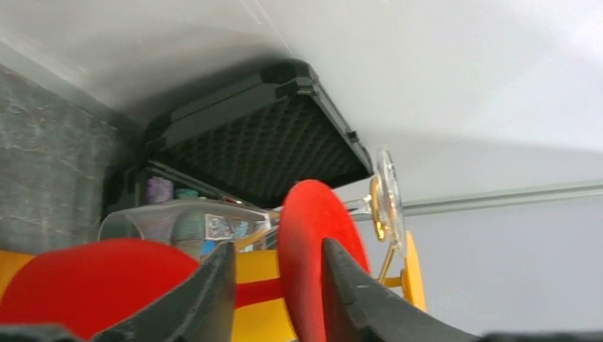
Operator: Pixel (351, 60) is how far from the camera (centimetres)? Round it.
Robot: 48 centimetres from the camera.
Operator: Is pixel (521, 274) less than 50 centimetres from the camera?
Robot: no
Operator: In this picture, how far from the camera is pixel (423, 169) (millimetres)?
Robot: Estimated at 810 millimetres.
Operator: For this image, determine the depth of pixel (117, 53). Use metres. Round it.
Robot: It's 0.44 metres away.
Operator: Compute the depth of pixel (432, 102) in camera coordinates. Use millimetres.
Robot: 582 millimetres or so.
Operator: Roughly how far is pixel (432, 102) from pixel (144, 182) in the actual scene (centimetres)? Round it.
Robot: ~38 centimetres
